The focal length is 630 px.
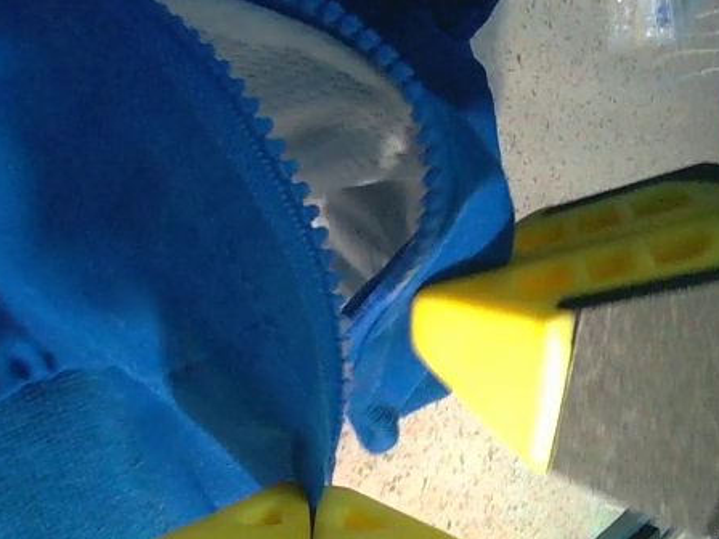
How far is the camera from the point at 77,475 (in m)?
0.139

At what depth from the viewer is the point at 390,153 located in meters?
0.120

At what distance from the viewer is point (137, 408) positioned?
0.471 ft

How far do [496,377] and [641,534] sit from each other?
1.476 ft

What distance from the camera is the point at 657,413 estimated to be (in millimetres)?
111

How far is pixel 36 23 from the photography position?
0.323 ft

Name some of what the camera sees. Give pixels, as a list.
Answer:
- zipper teeth (278,166)

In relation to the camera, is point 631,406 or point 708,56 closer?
point 631,406

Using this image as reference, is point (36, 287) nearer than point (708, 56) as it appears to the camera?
Yes

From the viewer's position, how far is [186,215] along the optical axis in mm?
105

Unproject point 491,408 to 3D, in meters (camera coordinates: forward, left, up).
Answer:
(0.126, -0.026, -0.028)

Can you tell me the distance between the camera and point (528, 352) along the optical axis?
4.46 inches

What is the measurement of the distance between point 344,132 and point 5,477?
0.345 ft

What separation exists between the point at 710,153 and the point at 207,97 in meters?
0.538

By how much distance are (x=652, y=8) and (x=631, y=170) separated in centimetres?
9.3

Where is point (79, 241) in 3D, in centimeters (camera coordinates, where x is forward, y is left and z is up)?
(11.1, 5.1, 0.5)

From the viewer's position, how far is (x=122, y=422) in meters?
0.142

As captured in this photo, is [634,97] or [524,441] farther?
[634,97]
